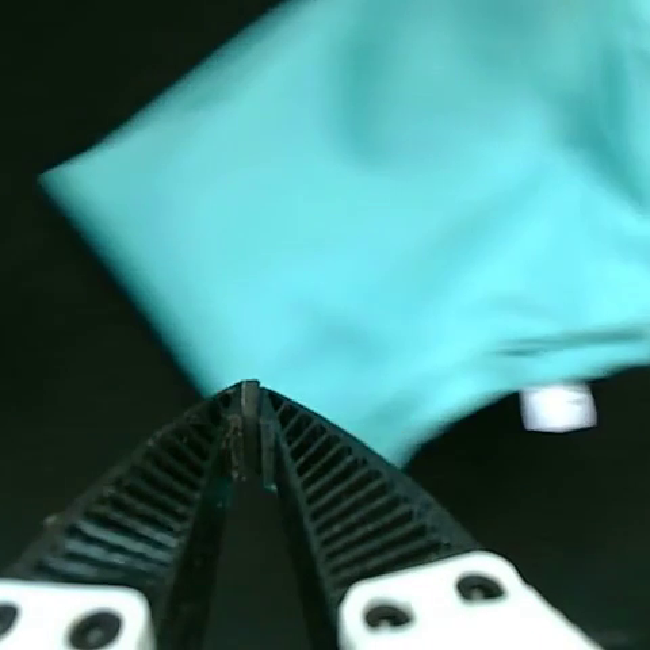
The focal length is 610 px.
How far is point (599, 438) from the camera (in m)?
0.203
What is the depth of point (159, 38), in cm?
20.0
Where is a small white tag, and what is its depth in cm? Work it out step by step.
Pixel: (558, 406)
Edge pixels: (522, 415), (593, 401)
Size in the image = sqrt((593 - 522)**2 + (415 - 401)**2) = 72 px
Physical size ~ 2.4 cm
Distance = focal length * physical size / size in the image = 610 * 2.4 / 72 = 20.3 cm
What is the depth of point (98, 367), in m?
0.204
